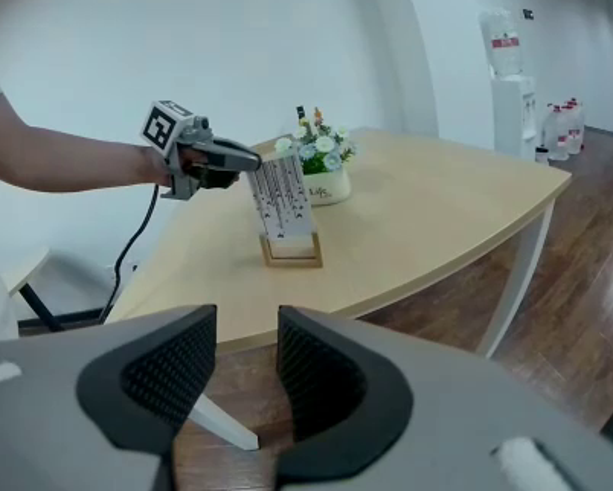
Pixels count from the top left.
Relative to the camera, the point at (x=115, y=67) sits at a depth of 0.619 m.
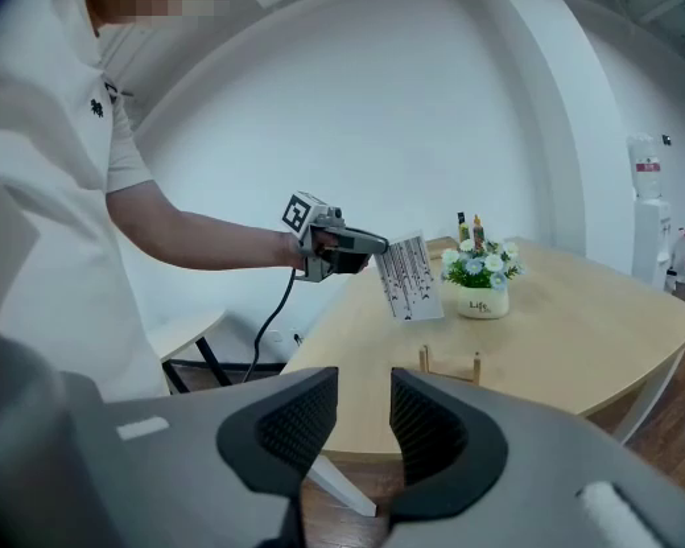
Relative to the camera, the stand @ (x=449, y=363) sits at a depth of 0.306 m.
